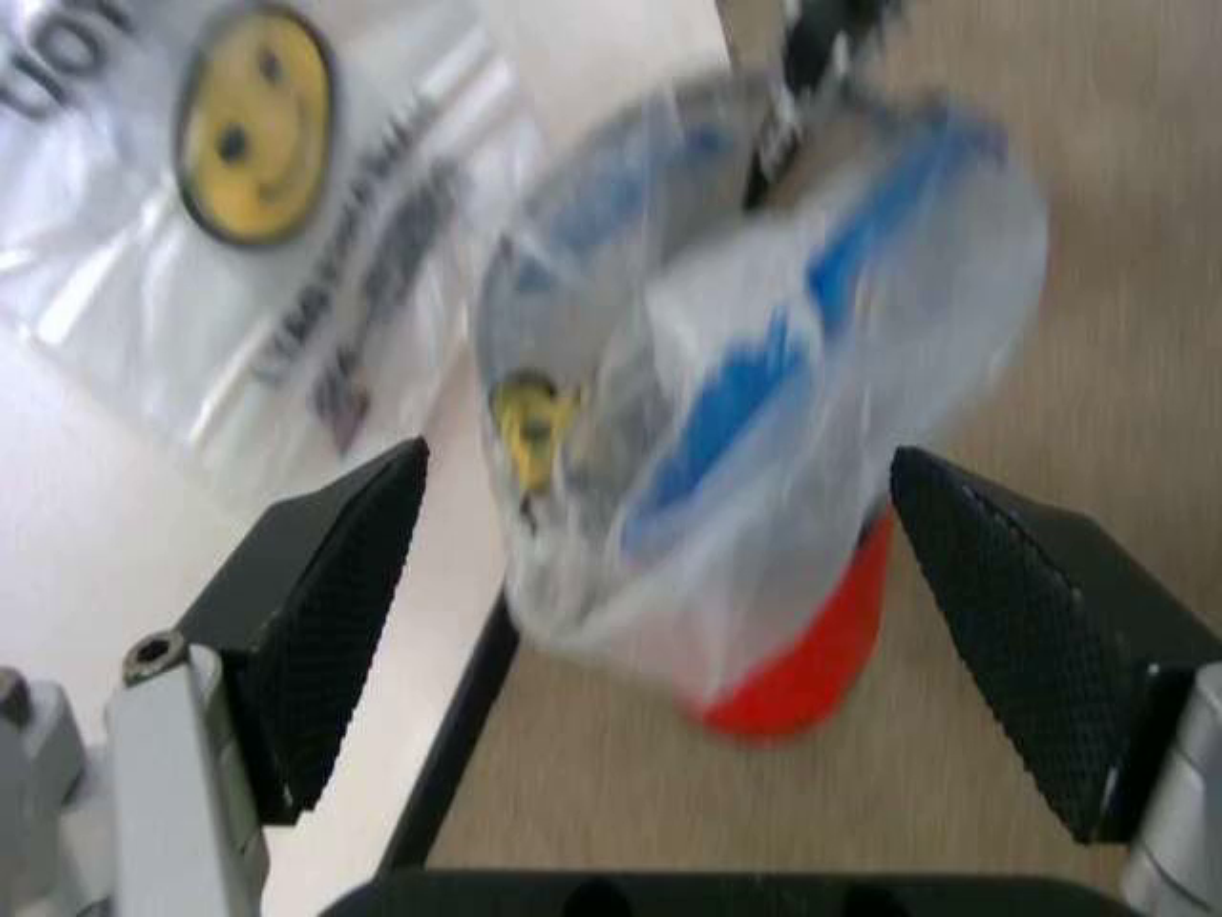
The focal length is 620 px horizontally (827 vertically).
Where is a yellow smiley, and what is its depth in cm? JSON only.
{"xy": [256, 115], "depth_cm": 37.0}
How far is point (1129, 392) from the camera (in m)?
0.470
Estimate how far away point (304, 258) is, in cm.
40.0
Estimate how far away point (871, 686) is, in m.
0.476
